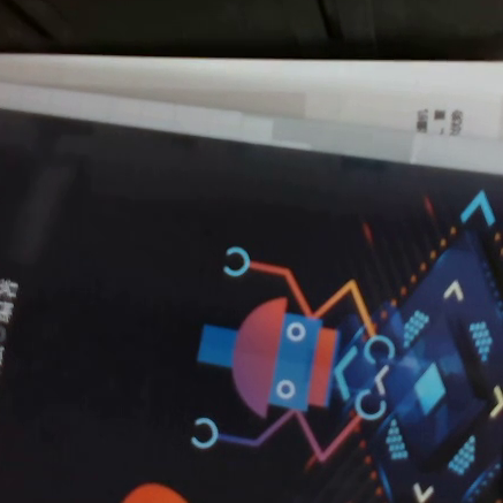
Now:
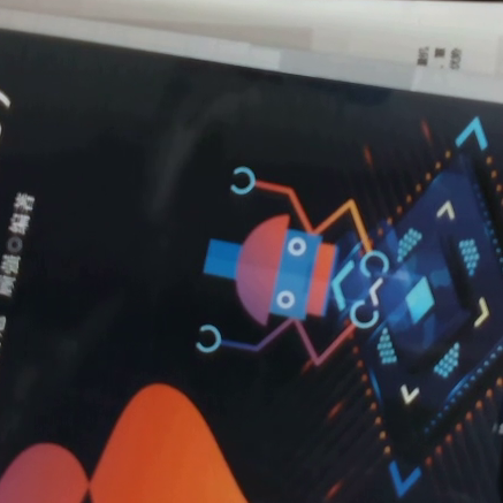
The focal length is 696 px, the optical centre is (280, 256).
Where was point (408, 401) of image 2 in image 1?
[421, 501]
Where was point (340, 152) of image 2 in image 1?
[338, 230]
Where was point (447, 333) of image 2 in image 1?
[461, 425]
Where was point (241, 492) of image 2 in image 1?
out of view
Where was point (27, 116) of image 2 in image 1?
[9, 199]
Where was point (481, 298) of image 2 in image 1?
[496, 386]
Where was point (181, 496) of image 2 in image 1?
out of view
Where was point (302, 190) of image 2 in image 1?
[299, 271]
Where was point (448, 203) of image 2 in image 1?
[455, 283]
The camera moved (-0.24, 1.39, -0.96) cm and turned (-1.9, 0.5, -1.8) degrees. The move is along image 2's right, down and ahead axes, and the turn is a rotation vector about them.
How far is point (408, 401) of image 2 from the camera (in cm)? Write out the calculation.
Match in image 1: (421, 501)
Lens distortion: small
Corrected for the turn = (421, 501) rotated by (1.9, -0.5, 1.8) degrees = (406, 479)
Parallax in y = 479 - 401 = 78 px
Pixels from centre = 479 - 256 = 223 px
Depth = (focal length × move down - pixels from centre × move ahead) / parallax = (696 × 1.39 - 223 × (-0.96)) / 78 = (967.44 - (-214.08)) / 78 = 1181.52 / 78 = 15.1 cm
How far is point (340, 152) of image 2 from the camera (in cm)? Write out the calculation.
Match in image 1: (338, 230)
Lens distortion: small
Corrected for the turn = (338, 230) rotated by (1.9, -0.5, 1.8) degrees = (333, 209)
Parallax in y = 209 - 152 = 57 px
Pixels from centre = 209 - 256 = -47 px
Depth = (focal length × move down - pixels from centre × move ahead) / parallax = (696 × 1.39 - (-47) × (-0.96)) / 57 = (967.44 - 45.12) / 57 = 922.32 / 57 = 16.2 cm
